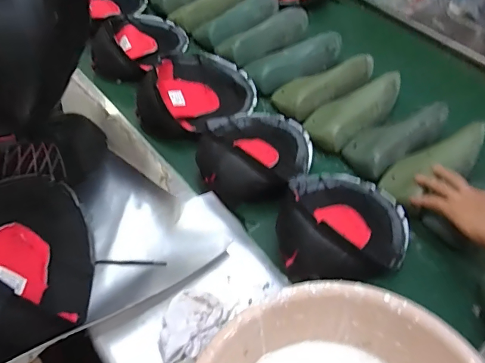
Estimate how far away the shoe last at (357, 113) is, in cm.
85.7
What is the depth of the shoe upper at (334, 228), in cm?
65.2
